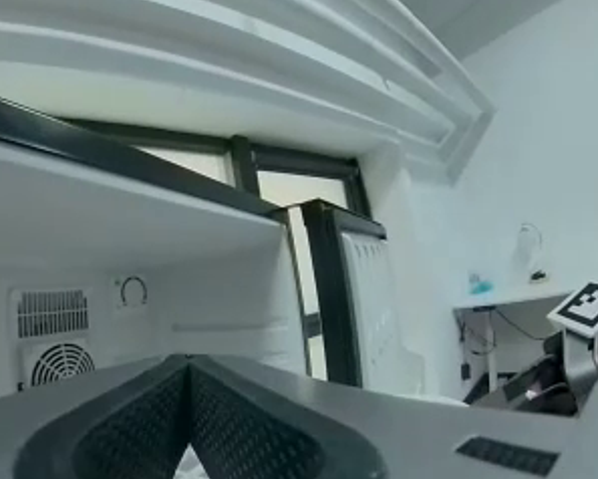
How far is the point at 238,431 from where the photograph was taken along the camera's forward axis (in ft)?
0.277

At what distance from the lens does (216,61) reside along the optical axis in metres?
1.002

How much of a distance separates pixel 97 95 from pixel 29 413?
1021 millimetres

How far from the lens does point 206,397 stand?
0.096 meters

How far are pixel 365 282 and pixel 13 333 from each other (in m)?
0.494

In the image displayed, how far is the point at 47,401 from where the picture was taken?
0.197 ft

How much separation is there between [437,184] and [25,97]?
8.093 ft

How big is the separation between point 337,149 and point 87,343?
5.443 ft

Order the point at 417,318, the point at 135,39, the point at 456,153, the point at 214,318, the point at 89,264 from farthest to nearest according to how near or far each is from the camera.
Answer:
the point at 456,153 → the point at 417,318 → the point at 135,39 → the point at 214,318 → the point at 89,264

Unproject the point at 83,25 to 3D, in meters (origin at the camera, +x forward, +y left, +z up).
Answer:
(0.629, 0.601, 0.668)

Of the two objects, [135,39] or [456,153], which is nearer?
[135,39]

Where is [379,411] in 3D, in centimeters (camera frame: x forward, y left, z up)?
(8.2, -2.4, -4.6)

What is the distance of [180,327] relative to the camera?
1.325 feet

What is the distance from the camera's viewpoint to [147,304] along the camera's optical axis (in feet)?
1.286

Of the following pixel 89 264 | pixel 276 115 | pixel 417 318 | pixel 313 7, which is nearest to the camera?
pixel 89 264

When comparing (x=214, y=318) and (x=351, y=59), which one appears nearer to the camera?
(x=214, y=318)

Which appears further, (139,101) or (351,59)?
(351,59)

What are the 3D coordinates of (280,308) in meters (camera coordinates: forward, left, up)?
(0.369, 0.019, -0.082)

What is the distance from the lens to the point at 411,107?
6.098 feet

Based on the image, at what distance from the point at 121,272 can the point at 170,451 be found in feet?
1.066

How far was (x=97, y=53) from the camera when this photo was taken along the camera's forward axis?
2.188 feet

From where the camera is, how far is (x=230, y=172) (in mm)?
1300

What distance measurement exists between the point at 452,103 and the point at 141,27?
6.304 ft
